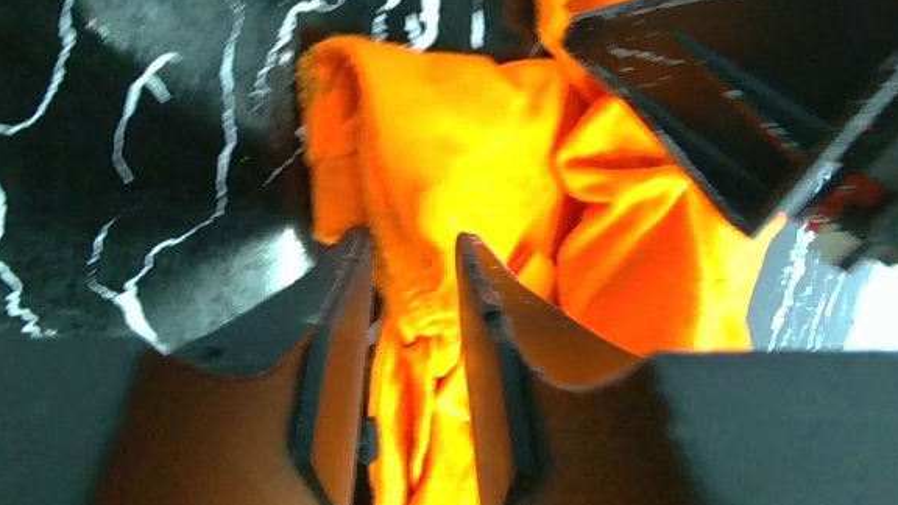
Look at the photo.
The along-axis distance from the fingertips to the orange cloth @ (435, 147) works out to 1 in.
